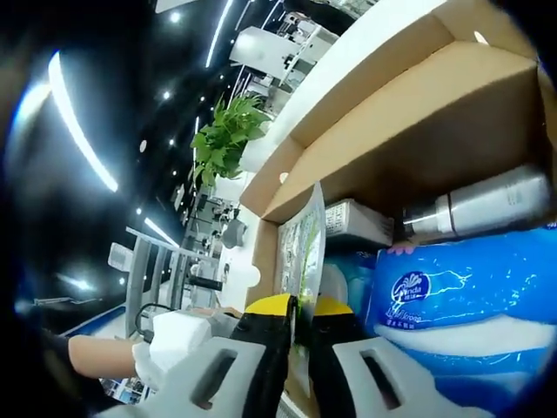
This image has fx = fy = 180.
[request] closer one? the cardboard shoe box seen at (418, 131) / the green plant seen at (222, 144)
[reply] The cardboard shoe box is nearer.
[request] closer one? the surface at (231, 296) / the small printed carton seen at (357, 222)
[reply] The small printed carton seen at (357, 222) is nearer.
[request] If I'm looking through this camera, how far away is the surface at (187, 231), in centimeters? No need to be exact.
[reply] The surface at (187, 231) sits about 523 cm away.
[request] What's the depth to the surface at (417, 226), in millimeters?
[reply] Approximately 107 mm.
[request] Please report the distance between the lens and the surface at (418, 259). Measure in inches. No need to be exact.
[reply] Roughly 3 in.
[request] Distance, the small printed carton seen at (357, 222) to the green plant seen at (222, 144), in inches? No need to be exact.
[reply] My estimate is 22 in.
